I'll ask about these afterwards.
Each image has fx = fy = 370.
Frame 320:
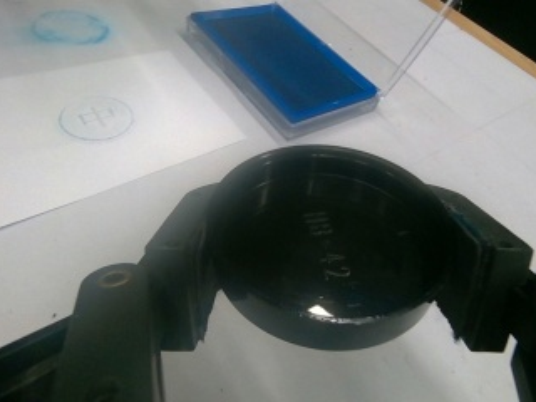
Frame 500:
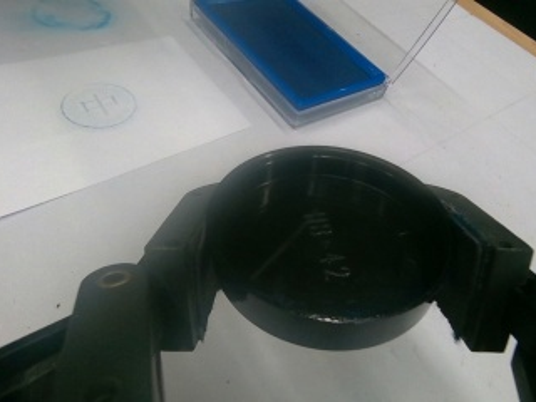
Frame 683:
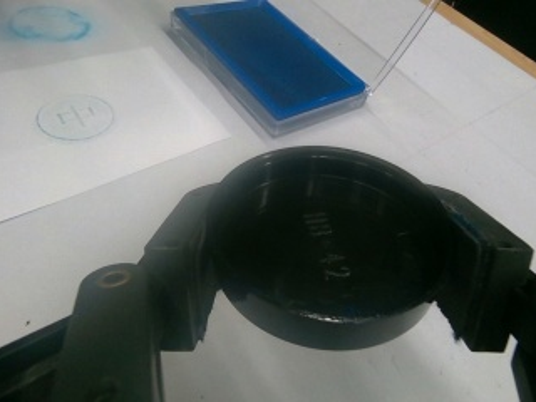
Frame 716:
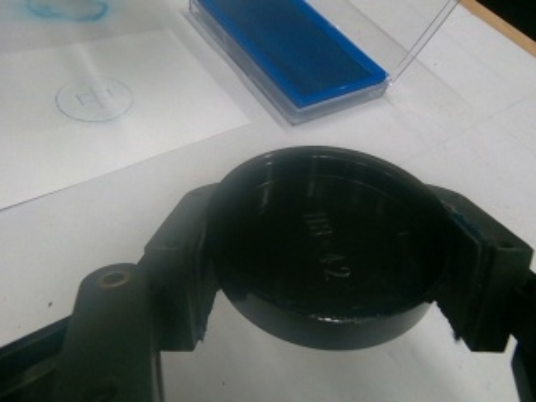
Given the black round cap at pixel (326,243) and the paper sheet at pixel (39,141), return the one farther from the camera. The paper sheet.
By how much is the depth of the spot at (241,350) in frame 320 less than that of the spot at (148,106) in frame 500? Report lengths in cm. 6.9 centimeters.
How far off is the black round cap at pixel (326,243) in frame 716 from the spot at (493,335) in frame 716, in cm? 3.7 centimeters.
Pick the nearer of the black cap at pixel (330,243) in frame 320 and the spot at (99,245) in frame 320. The black cap at pixel (330,243) in frame 320.
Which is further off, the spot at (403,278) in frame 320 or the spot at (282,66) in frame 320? The spot at (282,66) in frame 320.
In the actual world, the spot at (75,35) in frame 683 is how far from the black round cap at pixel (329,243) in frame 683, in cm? 25.8 centimeters.
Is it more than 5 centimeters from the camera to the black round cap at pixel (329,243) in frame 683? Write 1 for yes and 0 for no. 1
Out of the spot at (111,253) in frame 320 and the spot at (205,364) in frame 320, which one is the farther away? The spot at (111,253) in frame 320.
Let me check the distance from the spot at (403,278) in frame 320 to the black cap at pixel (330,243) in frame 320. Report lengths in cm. 1.7 centimeters.
